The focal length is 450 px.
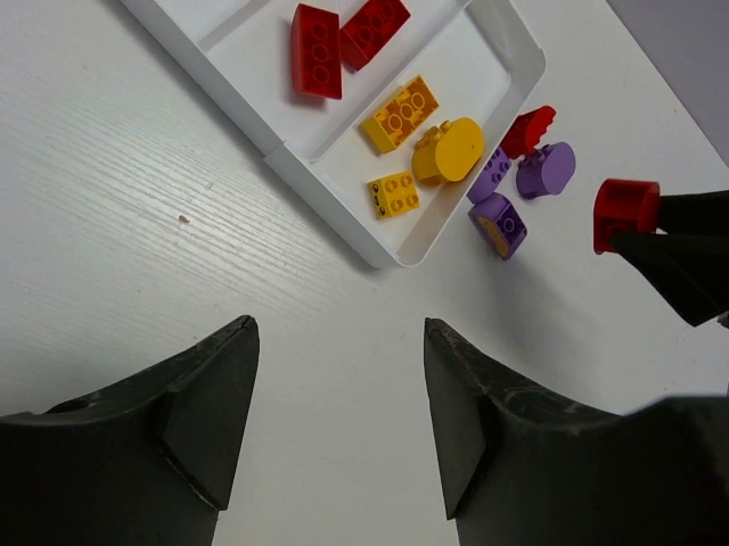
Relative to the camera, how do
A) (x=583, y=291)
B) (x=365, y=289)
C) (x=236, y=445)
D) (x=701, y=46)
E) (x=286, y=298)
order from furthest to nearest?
(x=701, y=46) → (x=583, y=291) → (x=365, y=289) → (x=286, y=298) → (x=236, y=445)

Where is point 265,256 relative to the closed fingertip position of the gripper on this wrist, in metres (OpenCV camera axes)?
(-0.060, -0.032, 0.176)

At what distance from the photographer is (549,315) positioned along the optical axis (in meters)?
0.489

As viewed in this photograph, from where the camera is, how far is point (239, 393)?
0.126 meters

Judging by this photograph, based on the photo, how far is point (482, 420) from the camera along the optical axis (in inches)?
2.99

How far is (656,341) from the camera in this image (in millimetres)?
605

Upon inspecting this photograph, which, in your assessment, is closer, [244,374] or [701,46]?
[244,374]

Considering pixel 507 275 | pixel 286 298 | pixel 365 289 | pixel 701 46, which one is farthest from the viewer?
pixel 701 46

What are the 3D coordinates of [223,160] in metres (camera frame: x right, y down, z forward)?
(-0.092, -0.081, 0.311)

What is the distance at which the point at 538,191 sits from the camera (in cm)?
45.4

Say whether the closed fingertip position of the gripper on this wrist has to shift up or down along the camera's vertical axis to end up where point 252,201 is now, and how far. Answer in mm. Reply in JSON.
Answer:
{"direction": "up", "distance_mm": 71}

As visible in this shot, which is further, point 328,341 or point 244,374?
point 328,341

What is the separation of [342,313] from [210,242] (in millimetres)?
115

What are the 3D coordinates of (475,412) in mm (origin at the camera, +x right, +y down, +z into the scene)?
(21, 24, 80)

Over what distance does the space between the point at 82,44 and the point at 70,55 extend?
0.033 feet

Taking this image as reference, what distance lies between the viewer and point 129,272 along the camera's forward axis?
0.919 feet

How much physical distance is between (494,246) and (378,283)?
136 millimetres

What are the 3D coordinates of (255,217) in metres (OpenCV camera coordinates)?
(-0.072, -0.043, 0.322)

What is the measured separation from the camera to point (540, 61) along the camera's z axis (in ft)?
1.396

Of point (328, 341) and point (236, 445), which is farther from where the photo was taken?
point (328, 341)

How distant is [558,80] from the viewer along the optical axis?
0.503 metres

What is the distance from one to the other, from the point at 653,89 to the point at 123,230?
2.248 ft

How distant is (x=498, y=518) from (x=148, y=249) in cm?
27.1

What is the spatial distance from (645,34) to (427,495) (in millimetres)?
627

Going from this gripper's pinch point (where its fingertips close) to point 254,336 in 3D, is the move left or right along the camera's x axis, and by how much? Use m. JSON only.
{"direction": "left", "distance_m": 0.027}

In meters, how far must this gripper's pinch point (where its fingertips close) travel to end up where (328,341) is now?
0.205

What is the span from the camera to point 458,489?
95 mm
